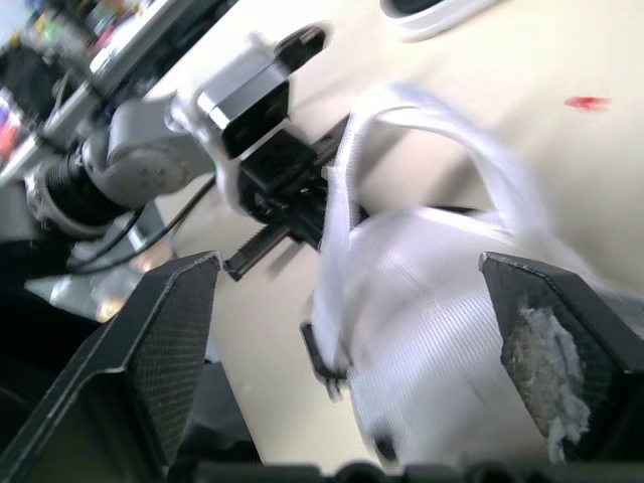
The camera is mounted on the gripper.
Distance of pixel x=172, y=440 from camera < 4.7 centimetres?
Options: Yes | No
No
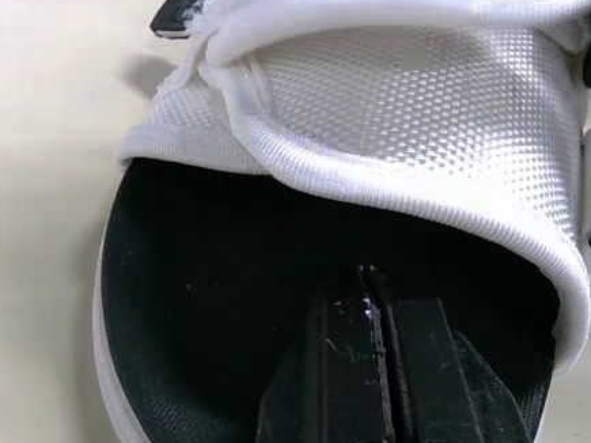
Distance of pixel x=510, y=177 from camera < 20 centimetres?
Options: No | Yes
Yes
